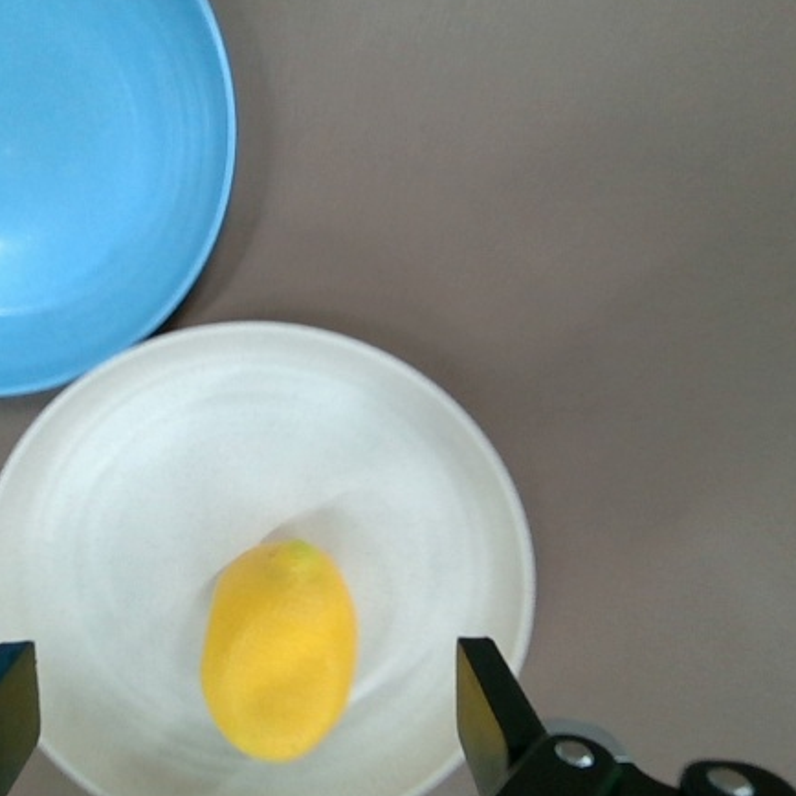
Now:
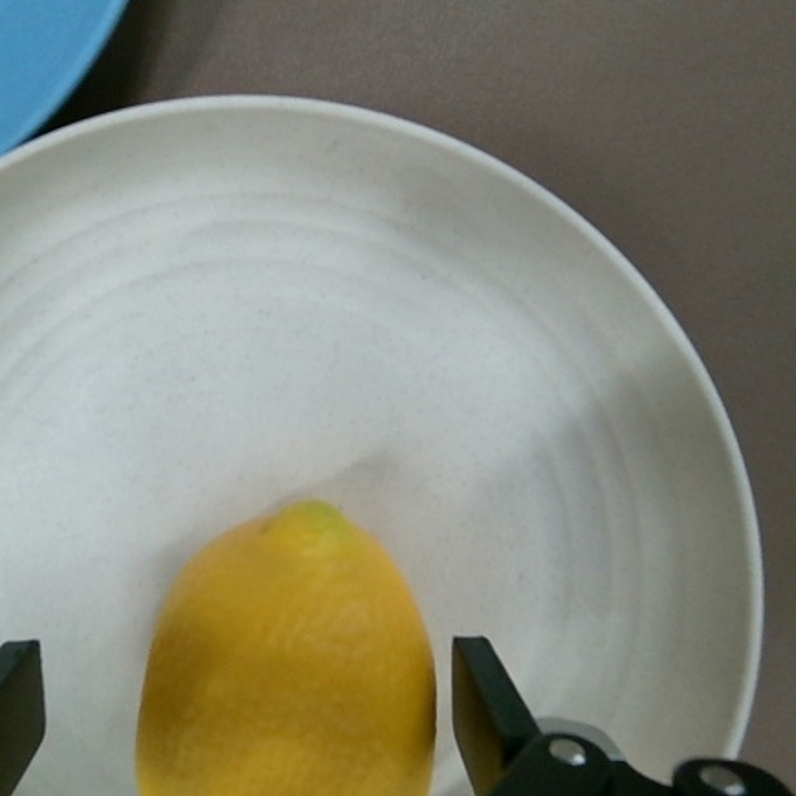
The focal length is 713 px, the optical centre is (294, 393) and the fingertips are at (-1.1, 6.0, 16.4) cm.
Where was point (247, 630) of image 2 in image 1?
[262, 608]
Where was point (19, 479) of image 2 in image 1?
[121, 513]
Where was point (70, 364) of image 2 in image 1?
[155, 448]
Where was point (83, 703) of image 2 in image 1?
[155, 641]
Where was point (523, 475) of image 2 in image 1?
[415, 521]
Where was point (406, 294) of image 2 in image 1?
[352, 417]
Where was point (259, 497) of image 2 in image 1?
[263, 527]
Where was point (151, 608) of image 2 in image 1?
[199, 588]
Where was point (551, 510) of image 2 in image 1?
[430, 540]
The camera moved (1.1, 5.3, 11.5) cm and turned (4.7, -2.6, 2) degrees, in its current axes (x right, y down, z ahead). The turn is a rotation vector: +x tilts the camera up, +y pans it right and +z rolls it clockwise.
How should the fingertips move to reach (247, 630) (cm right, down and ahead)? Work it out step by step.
In image 1: (262, 608)
Lens distortion: small
Corrected for the turn = (262, 608) rotated by (-4.7, 2.6, -2) degrees = (303, 674)
Shift in x = 303 − 247 = 56 px
Pixels from centre = 303 − 294 = 9 px
Depth = (focal length × move right − pixels from centre × move ahead) / shift = (713 × 1.1 − 9 × 11.5) / 56 = (784.3 − 103.5) / 56 = 680.8 / 56 = 12.2 cm
Right of the camera = (x − centre x) × depth / focal length = (247 − 294) × 12.2 / 713 = -0.8 cm
Down from the camera = (y − centre y) × depth / focal length = (630 − 393) × 12.2 / 713 = 4.1 cm
From the fingertips = (right, down, depth) − fingertips = (-0.8, 4.1, 12.2) − (-1.1, 6.0, 16.4) = (0.3, -1.9, -4.2) cm
Would the fingertips close on that exact spot? no
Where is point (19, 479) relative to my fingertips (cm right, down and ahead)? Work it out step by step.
In image 1: (121, 513)
Lens distortion: small
Corrected for the turn = (121, 513) rotated by (-4.7, 2.6, -2) degrees = (158, 578)
Shift in x = 158 − 19 = 139 px
Pixels from centre = 158 − 294 = -136 px
Depth = (focal length × move right − pixels from centre × move ahead) / shift = (713 × 1.1 − (-136) × 11.5) / 139 = (784.3 − (-1564)) / 139 = 2348.3 / 139 = 16.9 cm
Right of the camera = (x − centre x) × depth / focal length = (19 − 294) × 16.9 / 713 = -6.5 cm
Down from the camera = (y − centre y) × depth / focal length = (479 − 393) × 16.9 / 713 = 2.0 cm
From the fingertips = (right, down, depth) − fingertips = (-6.5, 2.0, 16.9) − (-1.1, 6.0, 16.4) = (-5.4, -4.0, 0.5) cm
Would the fingertips close on that exact spot? no
